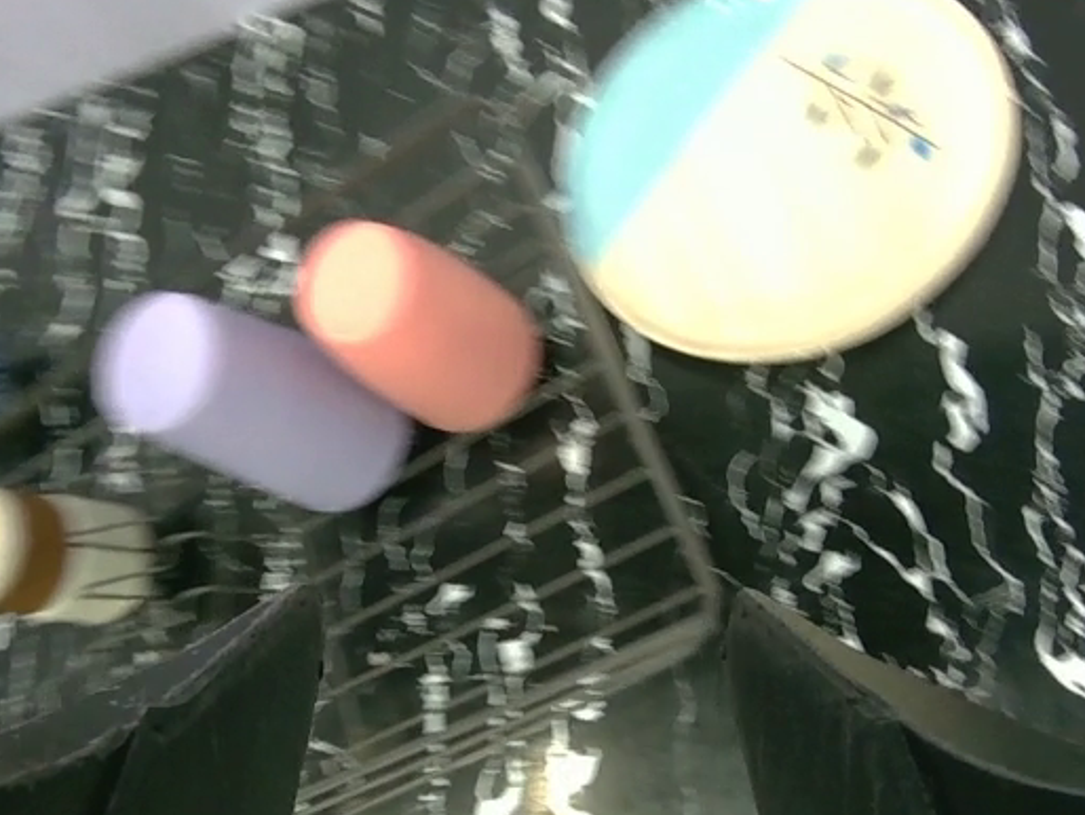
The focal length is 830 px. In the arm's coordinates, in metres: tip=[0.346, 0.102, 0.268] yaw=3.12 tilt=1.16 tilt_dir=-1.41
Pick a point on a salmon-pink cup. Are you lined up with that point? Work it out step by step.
Salmon-pink cup: at (429, 334)
Spot straight below the gripper: (743, 668)
Offset right in the image ≈ -0.096 m
Offset up in the image ≈ 0.130 m
Image right, in the arm's axes = (cos(yaw), sin(yaw)) = (cos(3.12), sin(3.12)) = (-1.000, 0.022)
Image up, in the arm's axes = (-sin(yaw), cos(yaw)) = (-0.022, -1.000)
Move = offset right × image right + offset up × image up = -0.096 × (-1.000, 0.022) + 0.130 × (-0.022, -1.000) = (0.093, -0.132) m
Target = tip + move = (0.346, 0.102) + (0.093, -0.132) = (0.439, -0.030) m
Distance to move = √(0.093² + (-0.132)²) = 0.161 m
Lined up (within 0.02 m)? 0.161 ≥ 0.02, so no
